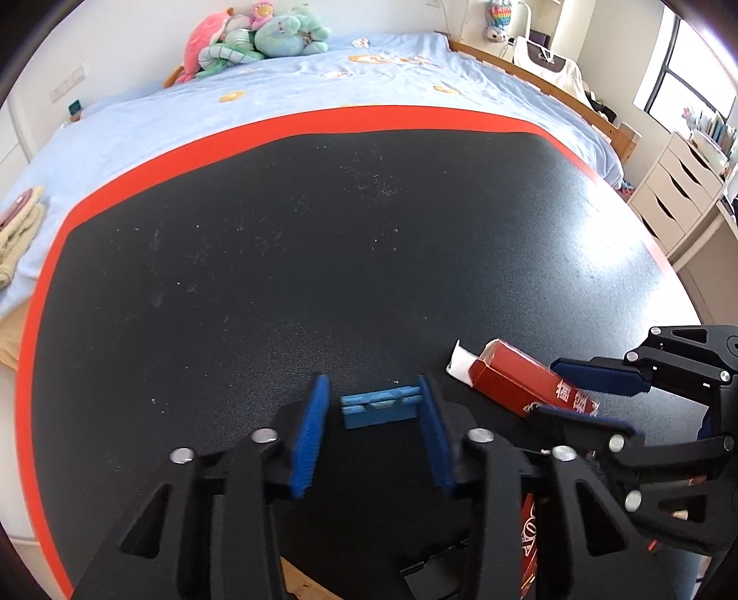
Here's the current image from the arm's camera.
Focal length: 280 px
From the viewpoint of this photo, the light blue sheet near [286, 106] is 407 millimeters away.
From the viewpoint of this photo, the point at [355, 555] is 89 millimeters away.
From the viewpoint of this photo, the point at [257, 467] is 63 millimeters away.
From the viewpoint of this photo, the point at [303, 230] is 171 millimeters away.
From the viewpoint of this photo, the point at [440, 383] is 131 millimeters away.
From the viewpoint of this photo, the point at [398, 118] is 269 millimeters away.
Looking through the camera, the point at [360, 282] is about 155 millimeters away.
